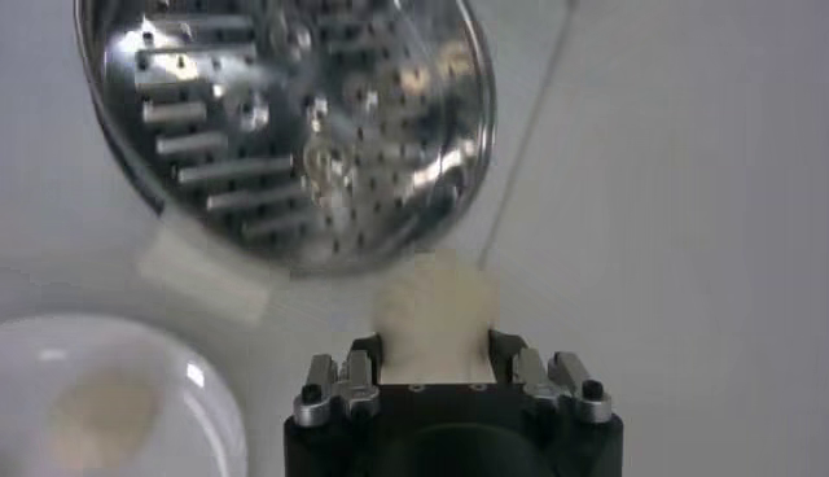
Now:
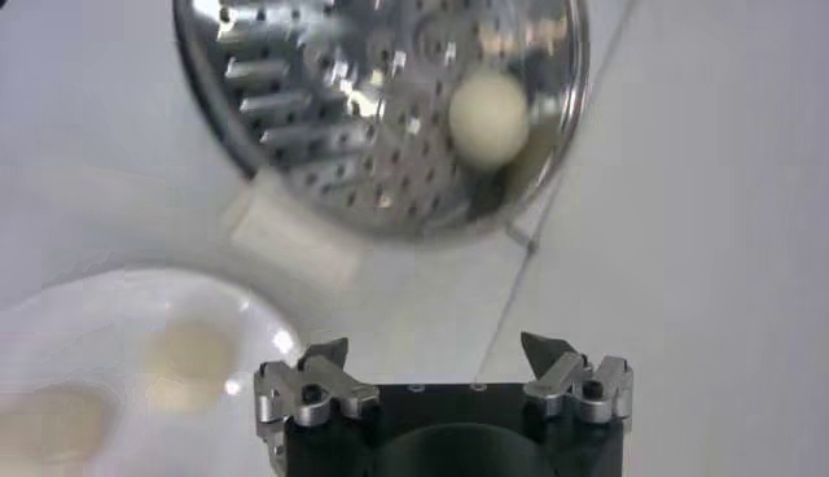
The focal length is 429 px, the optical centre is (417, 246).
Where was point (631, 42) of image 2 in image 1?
[551, 92]
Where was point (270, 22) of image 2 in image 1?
[189, 70]
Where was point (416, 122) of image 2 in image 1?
[338, 164]
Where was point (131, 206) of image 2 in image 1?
[44, 251]
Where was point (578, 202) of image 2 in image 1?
[512, 238]
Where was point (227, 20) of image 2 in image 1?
[144, 67]
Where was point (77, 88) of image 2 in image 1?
out of view
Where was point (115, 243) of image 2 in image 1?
[24, 290]
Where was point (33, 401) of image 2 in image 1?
out of view
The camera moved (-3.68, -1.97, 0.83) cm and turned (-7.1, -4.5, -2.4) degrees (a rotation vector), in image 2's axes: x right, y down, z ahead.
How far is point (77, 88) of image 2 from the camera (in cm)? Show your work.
Match in image 1: out of view, so can't triangulate
Depth ≈ 36.6 cm
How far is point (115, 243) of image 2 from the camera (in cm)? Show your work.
Match in image 1: (24, 290)
Lens distortion: small
Corrected for the turn = (24, 290) rotated by (7.1, 4.5, 2.4) degrees = (82, 221)
Shift in x = 82 - 115 = -33 px
Pixels from centre = 82 - 417 = -335 px
Depth = (focal length * move right - pixels from centre * move ahead) / shift = (429 * (-3.68) - (-335) * 0.83) / (-33) = (-1578.72 - (-278.05)) / (-33) = -1300.67 / (-33) = 39.4 cm
